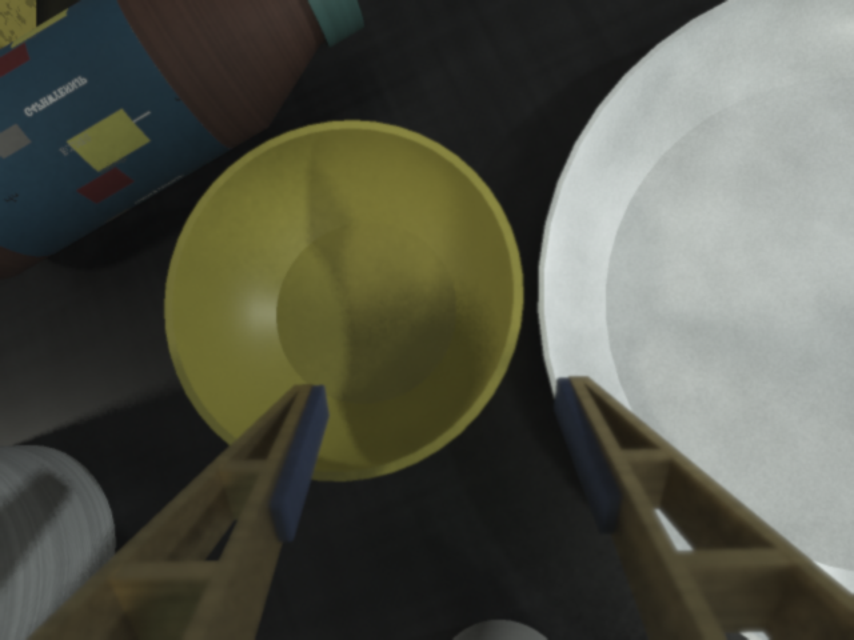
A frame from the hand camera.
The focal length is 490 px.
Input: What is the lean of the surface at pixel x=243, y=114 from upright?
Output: 4 degrees
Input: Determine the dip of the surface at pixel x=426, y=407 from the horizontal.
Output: 49 degrees
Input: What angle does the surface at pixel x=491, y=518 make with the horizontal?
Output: 0 degrees
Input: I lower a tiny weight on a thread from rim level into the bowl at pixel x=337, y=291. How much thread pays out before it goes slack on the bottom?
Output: 3 centimeters
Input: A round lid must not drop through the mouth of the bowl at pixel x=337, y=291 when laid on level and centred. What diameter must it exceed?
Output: 9 centimeters
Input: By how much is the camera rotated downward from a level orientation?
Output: 80 degrees
